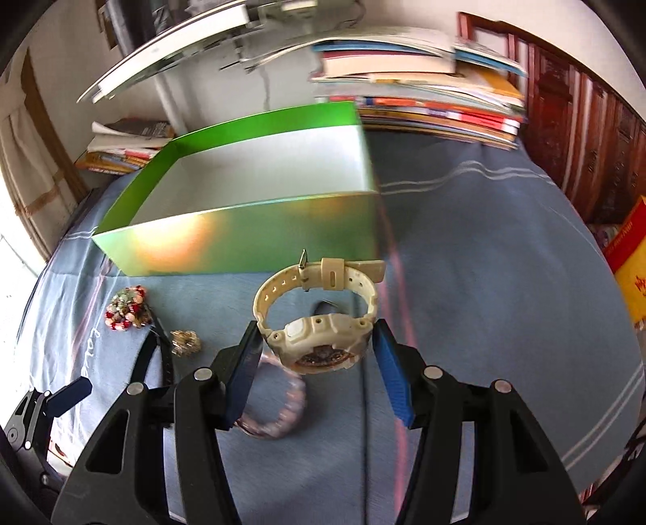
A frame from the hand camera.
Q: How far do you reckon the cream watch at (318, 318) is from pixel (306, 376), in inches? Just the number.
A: 2.7
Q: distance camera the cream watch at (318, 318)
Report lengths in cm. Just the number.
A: 10.2
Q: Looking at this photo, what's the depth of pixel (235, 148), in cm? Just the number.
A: 30.4
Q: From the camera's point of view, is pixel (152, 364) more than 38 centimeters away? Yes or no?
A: no
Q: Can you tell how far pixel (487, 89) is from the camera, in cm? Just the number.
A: 21.3
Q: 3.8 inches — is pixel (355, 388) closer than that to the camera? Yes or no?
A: no
